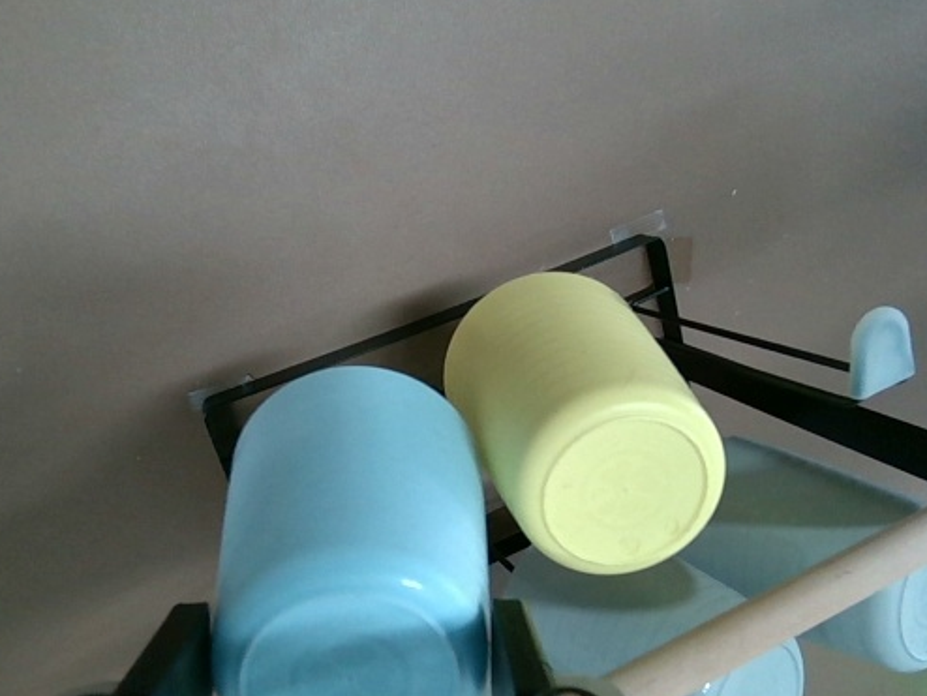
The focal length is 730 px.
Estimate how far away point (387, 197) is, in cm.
31.7
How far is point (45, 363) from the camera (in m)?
0.288
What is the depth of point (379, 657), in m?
0.137
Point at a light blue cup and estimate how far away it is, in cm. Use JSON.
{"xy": [351, 574], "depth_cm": 13.4}
